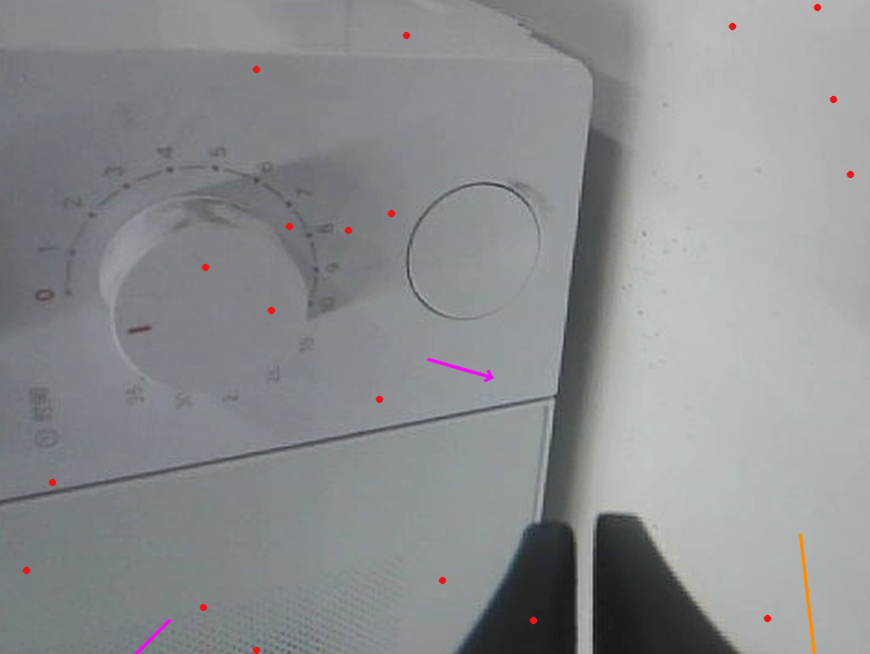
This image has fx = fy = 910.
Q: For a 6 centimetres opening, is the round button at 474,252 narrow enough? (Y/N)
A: Y
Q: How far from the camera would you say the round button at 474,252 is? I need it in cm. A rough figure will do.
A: 22 centimetres
